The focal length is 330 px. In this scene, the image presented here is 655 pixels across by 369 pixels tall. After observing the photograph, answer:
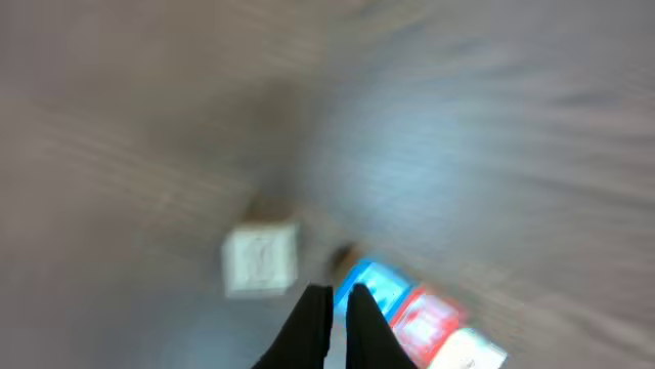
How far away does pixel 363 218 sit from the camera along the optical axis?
7.45 inches

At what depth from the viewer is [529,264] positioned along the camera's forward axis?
19.3cm

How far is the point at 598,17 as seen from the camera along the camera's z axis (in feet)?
0.611

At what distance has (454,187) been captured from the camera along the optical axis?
18.9 centimetres

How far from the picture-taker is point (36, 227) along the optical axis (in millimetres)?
185

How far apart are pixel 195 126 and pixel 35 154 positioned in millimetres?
90

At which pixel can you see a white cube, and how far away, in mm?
(260,259), 188 mm

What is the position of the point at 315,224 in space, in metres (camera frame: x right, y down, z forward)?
(-0.007, 0.022, 0.189)

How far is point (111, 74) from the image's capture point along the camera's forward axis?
18.1 cm

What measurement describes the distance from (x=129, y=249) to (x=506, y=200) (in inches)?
8.53

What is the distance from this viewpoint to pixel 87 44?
0.180 metres

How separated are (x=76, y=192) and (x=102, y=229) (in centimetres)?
2.5

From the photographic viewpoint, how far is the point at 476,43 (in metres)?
0.185

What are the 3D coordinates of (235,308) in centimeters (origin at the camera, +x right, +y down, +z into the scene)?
(-5.3, 7.0, 19.0)

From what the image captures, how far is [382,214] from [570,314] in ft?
0.422
